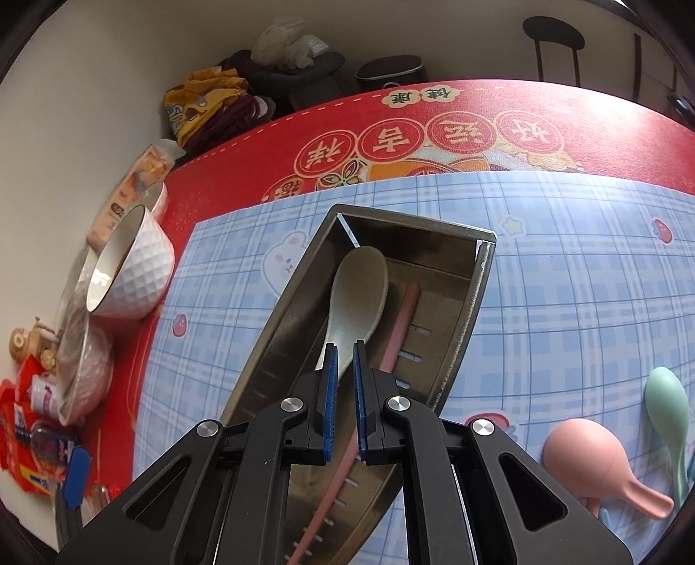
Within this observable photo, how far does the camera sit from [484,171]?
0.177 m

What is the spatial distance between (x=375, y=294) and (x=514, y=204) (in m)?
0.122

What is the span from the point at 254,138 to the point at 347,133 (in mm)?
182

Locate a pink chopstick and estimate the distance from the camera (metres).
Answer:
(404,322), 0.149 metres

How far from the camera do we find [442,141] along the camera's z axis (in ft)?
0.686

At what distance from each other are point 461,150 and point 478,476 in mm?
234

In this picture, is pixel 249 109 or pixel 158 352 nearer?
pixel 158 352

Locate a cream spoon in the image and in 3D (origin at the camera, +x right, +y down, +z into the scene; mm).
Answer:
(359, 296), at (9, 4, 152)

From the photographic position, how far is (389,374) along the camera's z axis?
9.8 centimetres

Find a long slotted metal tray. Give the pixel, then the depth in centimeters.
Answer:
(282, 313), 13.9 centimeters

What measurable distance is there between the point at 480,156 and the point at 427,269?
0.405ft

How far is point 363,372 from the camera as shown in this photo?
0.096 metres

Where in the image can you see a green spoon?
(667, 404)

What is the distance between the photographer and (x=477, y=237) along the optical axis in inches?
4.54

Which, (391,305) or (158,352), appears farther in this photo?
(158,352)

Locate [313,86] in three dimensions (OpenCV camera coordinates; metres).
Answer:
(-0.103, -0.717, 0.752)

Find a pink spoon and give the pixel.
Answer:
(578,452)

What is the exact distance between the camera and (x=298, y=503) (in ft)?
0.404

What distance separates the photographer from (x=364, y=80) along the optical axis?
0.662 metres

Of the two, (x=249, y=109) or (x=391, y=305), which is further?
(x=249, y=109)

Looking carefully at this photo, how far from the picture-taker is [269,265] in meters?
0.215

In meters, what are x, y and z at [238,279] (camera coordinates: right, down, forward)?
(-0.090, -0.008, 0.223)
